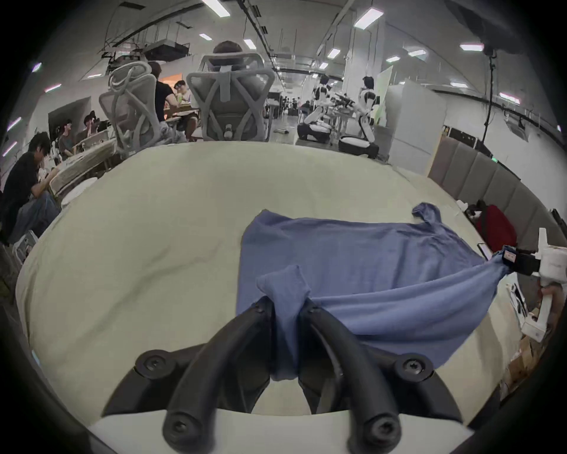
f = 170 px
The camera's distance to the surface at (429, 225) comes out to 34.4 centimeters.
The surface at (384, 324) has a depth from the camera of 13.5 centimeters.
The photo places the surface at (291, 237) at a depth of 28.6 centimeters.
The surface at (320, 110) lies at roughly 293.8 centimeters from the camera.
Comparing the surface at (173, 253) with the surface at (334, 112), the nearer to the camera is the surface at (173, 253).
